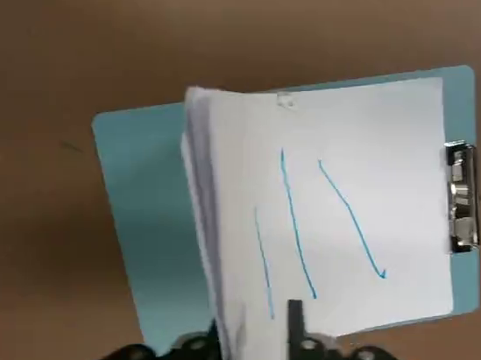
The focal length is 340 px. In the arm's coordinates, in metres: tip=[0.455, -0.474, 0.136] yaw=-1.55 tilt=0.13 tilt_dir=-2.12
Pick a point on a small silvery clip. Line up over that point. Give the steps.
Small silvery clip: pixel (463, 197)
Spot straight below the gripper: (263, 318)
Error right in the picture ≈ 0.181 m
Error up in the picture ≈ 0.030 m
Picture right, in the arm's axes = (cos(yaw), sin(yaw)) = (cos(-1.55), sin(-1.55)) = (0.021, -1.000)
Picture up, in the arm's axes = (-sin(yaw), cos(yaw)) = (1.000, 0.021)
Move = error right * picture right + error up * picture up = 0.181 * (0.021, -1.000) + 0.030 * (1.000, 0.021) = (0.034, -0.180) m
Goal = tip + move = (0.455, -0.474) + (0.034, -0.180) = (0.489, -0.654) m
Length of the move = sqrt(0.034^2 + (-0.180)^2) = 0.183 m
Lined up to begin with (within 0.02 m)? 0.183 >= 0.02, so no
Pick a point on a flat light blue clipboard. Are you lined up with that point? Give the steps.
Flat light blue clipboard: pixel (144, 195)
Spot straight below the gripper: (263, 318)
Error right in the picture ≈ -0.091 m
Error up in the picture ≈ 0.036 m
Picture right, in the arm's axes = (cos(yaw), sin(yaw)) = (cos(-1.55), sin(-1.55)) = (0.021, -1.000)
Picture up, in the arm's axes = (-sin(yaw), cos(yaw)) = (1.000, 0.021)
Move = error right * picture right + error up * picture up = -0.091 * (0.021, -1.000) + 0.036 * (1.000, 0.021) = (0.034, 0.092) m
Goal = tip + move = (0.455, -0.474) + (0.034, 0.092) = (0.489, -0.382) m
Length of the move = sqrt(0.034^2 + 0.092^2) = 0.098 m
Lined up (within 0.02 m)? 0.098 >= 0.02, so no
